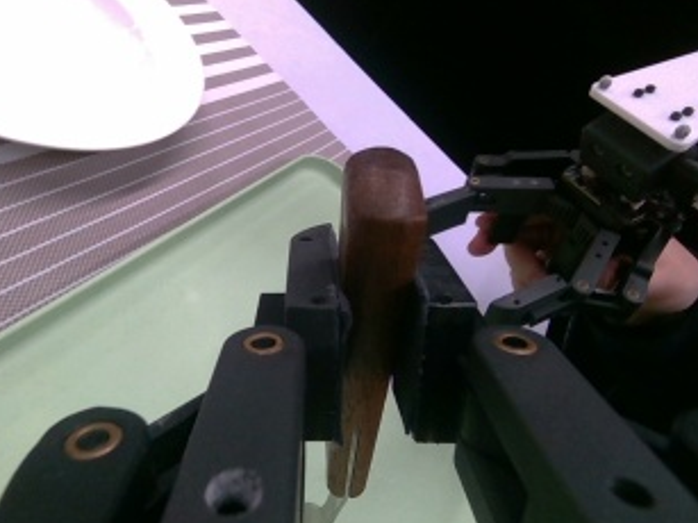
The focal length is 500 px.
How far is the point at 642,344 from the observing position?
32.8cm

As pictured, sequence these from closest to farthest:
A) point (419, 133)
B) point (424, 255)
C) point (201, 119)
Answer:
point (424, 255), point (201, 119), point (419, 133)

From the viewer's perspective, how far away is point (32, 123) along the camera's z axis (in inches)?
8.95

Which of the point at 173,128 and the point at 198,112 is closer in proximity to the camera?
the point at 173,128

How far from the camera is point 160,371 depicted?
231 millimetres

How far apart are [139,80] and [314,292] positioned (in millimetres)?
289

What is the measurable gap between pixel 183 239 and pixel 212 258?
2.1 cm

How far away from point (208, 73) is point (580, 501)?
407mm

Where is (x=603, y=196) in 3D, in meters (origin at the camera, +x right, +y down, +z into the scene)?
(0.134, -0.034, 0.273)

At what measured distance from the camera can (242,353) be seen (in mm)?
70

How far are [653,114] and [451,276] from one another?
0.205 metres

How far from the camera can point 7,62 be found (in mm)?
265

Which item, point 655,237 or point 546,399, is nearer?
point 546,399

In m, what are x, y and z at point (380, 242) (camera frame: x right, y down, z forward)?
(0.005, -0.003, 0.083)

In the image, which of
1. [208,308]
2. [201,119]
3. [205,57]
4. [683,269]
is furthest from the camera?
[205,57]

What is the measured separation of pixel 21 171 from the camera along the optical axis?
0.244 m

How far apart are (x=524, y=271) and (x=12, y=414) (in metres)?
0.282

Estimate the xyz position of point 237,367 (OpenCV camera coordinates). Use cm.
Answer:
(-1.5, 1.5, 6.7)

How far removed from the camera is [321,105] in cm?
47.3

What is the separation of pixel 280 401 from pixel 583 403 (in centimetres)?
3.7

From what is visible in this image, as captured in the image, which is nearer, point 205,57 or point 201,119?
point 201,119

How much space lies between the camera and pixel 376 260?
8.5cm

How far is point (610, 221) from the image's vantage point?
264 mm
